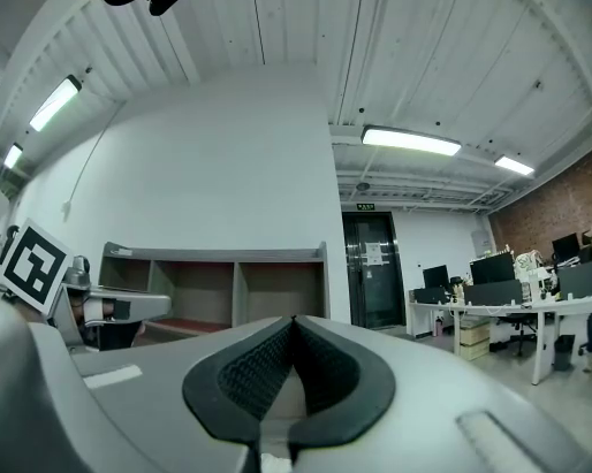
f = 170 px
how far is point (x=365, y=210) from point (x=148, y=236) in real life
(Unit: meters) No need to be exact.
2.98 m

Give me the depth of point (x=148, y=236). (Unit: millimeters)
617 mm

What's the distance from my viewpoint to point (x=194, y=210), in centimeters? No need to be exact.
65 cm

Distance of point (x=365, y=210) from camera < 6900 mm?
Yes

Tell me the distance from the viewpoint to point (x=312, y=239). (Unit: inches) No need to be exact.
24 in

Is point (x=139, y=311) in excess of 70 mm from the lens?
Yes

